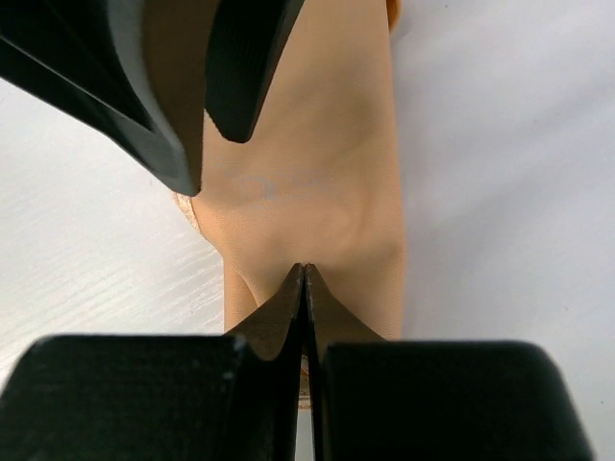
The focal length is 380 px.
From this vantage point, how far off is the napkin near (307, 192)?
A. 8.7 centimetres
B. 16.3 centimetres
B.
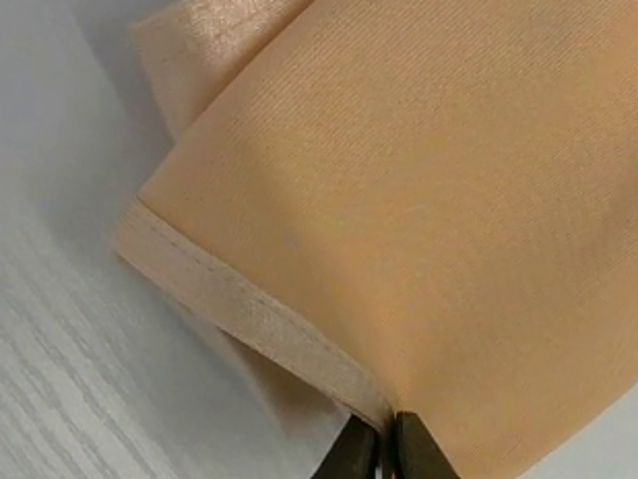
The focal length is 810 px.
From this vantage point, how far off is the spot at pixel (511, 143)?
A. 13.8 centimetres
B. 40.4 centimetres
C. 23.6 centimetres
A.
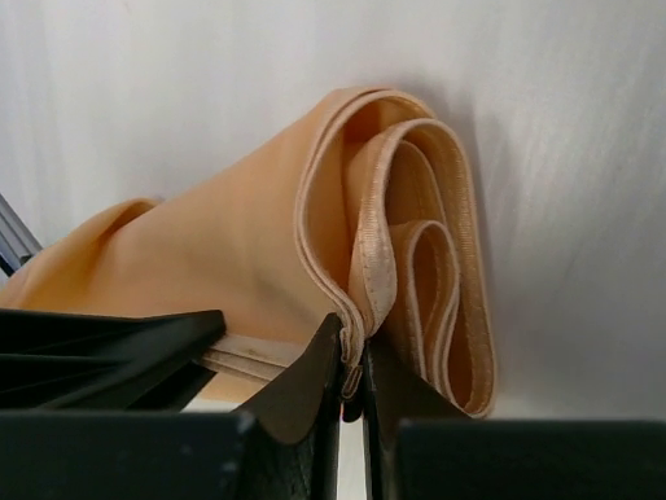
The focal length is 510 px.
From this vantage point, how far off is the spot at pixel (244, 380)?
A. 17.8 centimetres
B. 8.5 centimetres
A.
